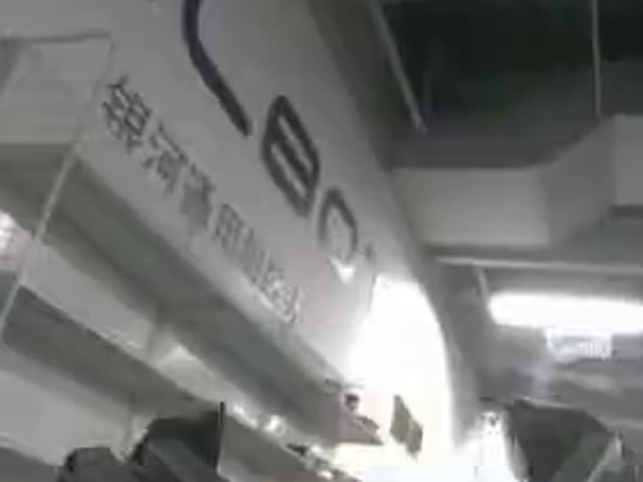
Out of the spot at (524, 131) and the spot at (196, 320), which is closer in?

the spot at (196, 320)

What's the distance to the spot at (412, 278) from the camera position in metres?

5.58 meters

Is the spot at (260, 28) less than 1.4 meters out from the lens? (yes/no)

no

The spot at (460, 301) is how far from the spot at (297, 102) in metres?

3.82 meters

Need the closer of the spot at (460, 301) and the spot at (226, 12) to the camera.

the spot at (226, 12)

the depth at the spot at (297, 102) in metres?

3.58 meters

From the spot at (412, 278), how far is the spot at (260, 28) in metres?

2.83 meters

